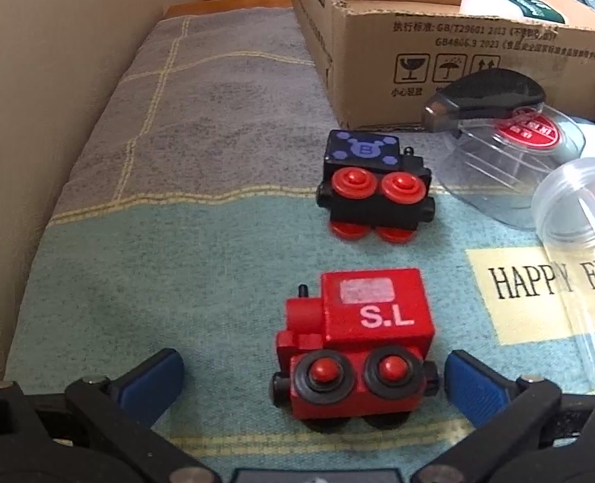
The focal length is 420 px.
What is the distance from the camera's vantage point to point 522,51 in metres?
0.21

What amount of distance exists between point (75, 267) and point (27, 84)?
113 mm

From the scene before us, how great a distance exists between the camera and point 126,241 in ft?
0.65

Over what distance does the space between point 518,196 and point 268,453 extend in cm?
16.2

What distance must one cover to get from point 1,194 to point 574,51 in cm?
35.1

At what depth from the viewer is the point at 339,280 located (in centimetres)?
14.2

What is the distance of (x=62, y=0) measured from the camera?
8.72 inches

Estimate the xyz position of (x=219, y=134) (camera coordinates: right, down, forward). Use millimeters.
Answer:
(-48, -65, 251)

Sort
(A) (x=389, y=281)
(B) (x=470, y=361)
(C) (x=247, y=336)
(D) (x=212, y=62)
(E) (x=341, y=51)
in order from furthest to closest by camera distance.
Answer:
(D) (x=212, y=62), (E) (x=341, y=51), (C) (x=247, y=336), (A) (x=389, y=281), (B) (x=470, y=361)

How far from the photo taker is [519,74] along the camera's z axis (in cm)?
20.6

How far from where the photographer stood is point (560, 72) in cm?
22.7

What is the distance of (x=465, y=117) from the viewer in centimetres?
18.3

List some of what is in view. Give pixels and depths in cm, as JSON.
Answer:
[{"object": "black toy train", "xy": [372, 184], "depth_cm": 18.1}, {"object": "red toy train", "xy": [355, 343], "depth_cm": 12.6}]

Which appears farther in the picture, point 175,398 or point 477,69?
point 477,69

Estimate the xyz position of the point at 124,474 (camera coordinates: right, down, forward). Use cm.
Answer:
(-2.8, 3.7, 5.7)

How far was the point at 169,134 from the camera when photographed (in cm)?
25.3

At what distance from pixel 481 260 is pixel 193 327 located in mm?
133

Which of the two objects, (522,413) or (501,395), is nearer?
(522,413)
